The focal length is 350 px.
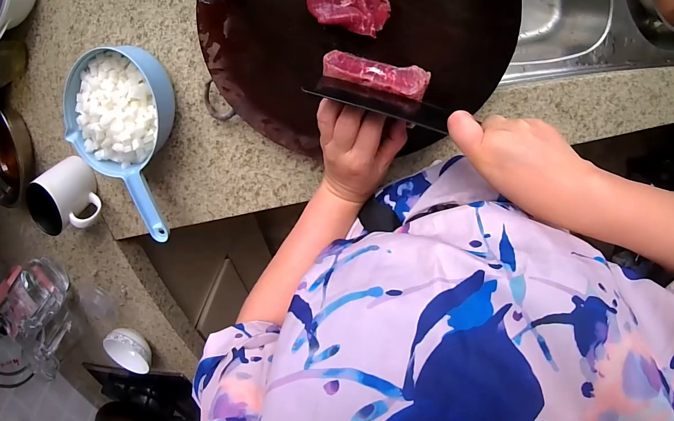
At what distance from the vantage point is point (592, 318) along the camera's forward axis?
6.08 inches

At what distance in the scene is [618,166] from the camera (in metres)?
1.599

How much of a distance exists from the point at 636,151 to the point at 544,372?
1.970 m

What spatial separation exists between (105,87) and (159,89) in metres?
0.084

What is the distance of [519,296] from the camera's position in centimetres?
18.4

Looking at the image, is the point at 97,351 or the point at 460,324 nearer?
the point at 460,324

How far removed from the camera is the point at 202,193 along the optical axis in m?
0.503

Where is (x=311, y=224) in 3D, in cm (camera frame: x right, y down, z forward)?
(-2.8, 1.6, 39.2)

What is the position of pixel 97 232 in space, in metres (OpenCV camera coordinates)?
(-0.457, 0.051, 0.556)

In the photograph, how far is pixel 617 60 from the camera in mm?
389

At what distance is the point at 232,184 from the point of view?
1.611 feet

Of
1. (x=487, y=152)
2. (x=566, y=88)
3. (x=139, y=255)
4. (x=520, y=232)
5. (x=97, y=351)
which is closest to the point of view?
(x=520, y=232)

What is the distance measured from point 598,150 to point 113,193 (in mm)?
2368

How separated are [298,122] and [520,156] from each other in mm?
250

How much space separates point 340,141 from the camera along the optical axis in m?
0.331

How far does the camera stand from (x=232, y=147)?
464 millimetres

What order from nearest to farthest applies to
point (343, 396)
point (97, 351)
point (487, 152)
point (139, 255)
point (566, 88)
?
point (343, 396) → point (487, 152) → point (566, 88) → point (139, 255) → point (97, 351)

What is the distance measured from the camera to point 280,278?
38.3 cm

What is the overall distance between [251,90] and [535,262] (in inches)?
13.35

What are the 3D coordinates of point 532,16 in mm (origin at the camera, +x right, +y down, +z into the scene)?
(353, -357, 504)

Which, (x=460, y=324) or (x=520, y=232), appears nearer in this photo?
(x=460, y=324)

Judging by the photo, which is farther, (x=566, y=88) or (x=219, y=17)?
(x=566, y=88)

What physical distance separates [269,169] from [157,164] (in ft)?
0.596
